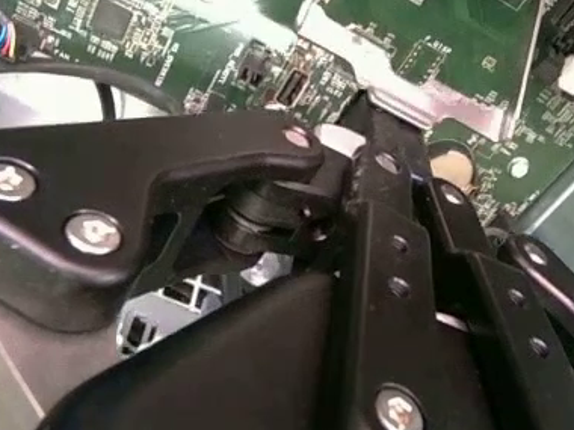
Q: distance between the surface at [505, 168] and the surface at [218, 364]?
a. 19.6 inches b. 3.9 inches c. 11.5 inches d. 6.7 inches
d
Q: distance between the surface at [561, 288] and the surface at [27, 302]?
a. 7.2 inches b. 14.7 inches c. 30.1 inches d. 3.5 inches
d
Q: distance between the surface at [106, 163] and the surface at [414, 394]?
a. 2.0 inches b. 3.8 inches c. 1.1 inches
a
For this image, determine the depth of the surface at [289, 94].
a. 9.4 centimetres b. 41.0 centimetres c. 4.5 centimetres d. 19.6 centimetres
d
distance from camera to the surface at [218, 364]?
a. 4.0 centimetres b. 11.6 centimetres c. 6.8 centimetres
c
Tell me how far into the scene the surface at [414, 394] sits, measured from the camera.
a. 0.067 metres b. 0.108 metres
a
